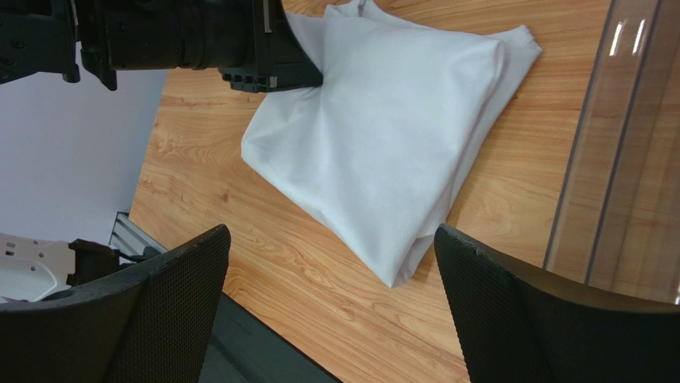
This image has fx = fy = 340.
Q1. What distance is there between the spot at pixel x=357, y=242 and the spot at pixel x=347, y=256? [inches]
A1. 2.1 in

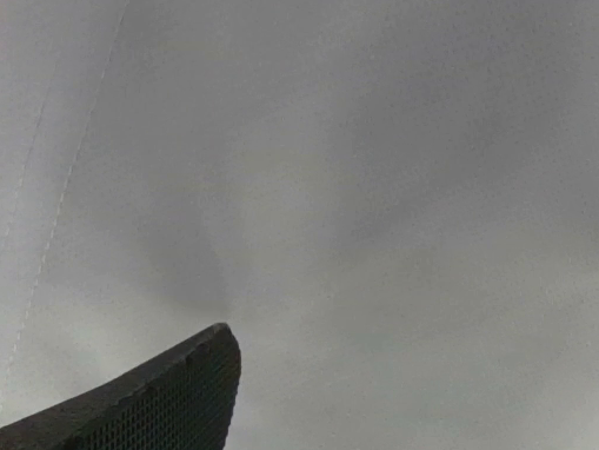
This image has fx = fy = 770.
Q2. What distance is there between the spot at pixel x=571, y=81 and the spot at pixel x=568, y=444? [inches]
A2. 4.0 in

